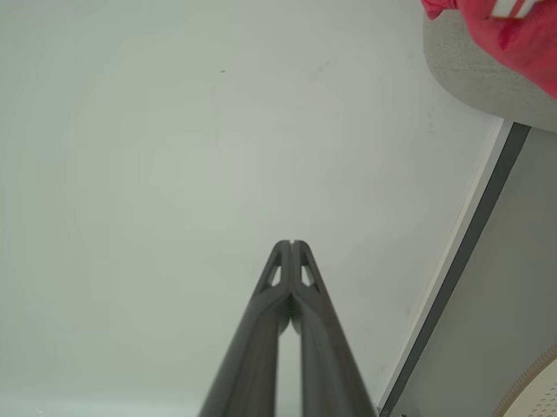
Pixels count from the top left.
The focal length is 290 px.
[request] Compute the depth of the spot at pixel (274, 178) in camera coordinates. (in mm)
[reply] 574 millimetres
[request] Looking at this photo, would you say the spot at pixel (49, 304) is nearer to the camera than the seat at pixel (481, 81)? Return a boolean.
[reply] false
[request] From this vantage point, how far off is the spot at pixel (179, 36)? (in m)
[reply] 0.478 metres
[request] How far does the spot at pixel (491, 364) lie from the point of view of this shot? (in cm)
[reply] 55.3 centimetres
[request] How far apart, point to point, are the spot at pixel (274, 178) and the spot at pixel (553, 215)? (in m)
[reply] 0.523 metres
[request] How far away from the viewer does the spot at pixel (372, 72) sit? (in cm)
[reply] 49.6 centimetres
